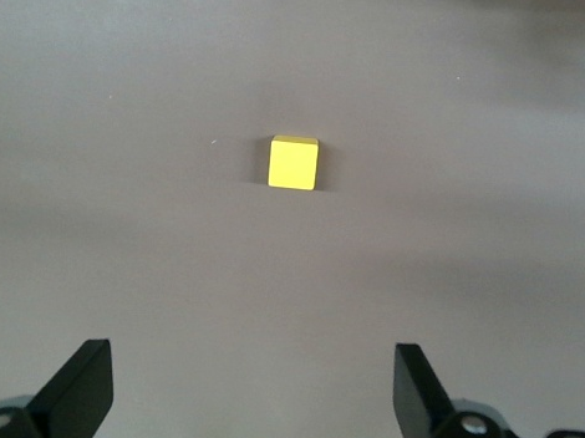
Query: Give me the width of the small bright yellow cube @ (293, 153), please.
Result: 4.9 cm
